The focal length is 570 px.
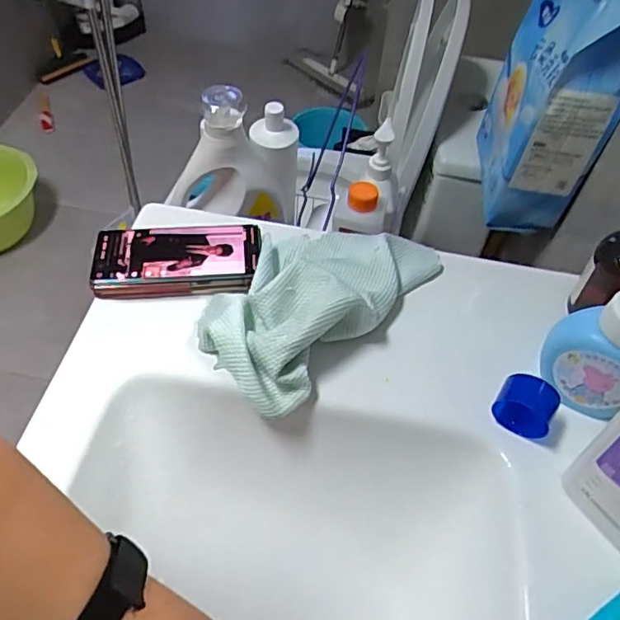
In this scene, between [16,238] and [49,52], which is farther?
[49,52]

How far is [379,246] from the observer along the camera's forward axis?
1.834ft

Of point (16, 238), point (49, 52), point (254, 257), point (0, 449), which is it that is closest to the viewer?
point (0, 449)

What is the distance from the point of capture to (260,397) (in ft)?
1.545

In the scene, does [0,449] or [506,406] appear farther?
[506,406]

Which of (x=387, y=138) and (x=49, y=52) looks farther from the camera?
(x=49, y=52)

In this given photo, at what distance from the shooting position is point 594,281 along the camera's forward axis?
50.8 cm

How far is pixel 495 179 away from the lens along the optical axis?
31.06 inches

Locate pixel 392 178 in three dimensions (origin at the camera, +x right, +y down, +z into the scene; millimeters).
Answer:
(119, -189, 814)

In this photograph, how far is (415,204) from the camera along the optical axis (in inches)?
40.51

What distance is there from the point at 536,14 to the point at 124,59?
6.203 ft

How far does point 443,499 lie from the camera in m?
0.478

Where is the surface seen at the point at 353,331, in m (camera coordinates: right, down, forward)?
(0.038, 0.019, 0.500)

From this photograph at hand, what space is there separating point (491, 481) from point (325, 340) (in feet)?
0.597

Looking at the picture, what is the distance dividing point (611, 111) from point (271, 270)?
0.452 metres

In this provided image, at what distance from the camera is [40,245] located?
1.652 metres

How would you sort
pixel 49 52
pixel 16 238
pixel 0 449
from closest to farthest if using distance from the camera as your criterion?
1. pixel 0 449
2. pixel 16 238
3. pixel 49 52

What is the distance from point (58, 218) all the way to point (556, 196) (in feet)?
4.814

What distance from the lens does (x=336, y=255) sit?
563mm

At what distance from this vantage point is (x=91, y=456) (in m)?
0.492

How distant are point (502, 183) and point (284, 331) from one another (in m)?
0.452

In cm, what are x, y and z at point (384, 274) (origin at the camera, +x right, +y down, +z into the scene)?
(7.1, -3.4, 54.1)
